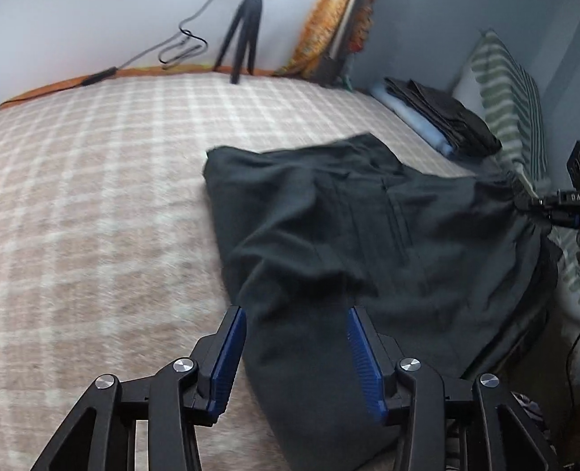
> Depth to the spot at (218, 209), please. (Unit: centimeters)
I'd estimate 19.0 cm.
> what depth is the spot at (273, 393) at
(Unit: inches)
4.9 in, roughly.
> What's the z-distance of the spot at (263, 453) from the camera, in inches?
Roughly 4.3 in.
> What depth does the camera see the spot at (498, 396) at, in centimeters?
5.2 cm, roughly.
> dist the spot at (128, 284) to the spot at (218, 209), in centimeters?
They're about 8.2 cm apart.
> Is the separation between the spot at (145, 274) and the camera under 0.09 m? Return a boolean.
false
